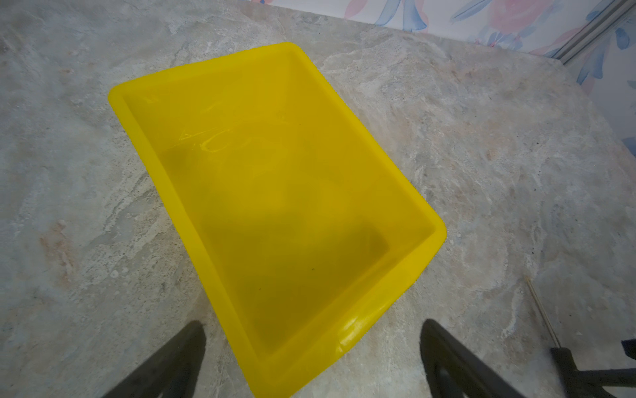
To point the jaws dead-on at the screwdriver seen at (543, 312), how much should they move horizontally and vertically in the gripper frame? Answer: 27.5 centimeters to the right, 13.7 centimeters down
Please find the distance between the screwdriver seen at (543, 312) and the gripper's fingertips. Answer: ~32.9 centimeters
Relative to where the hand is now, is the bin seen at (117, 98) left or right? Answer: Left
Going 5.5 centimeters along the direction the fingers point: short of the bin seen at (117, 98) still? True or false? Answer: True
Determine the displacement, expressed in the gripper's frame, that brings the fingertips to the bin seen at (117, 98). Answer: 14.9 centimeters to the left, 7.9 centimeters up, 12.8 centimeters forward
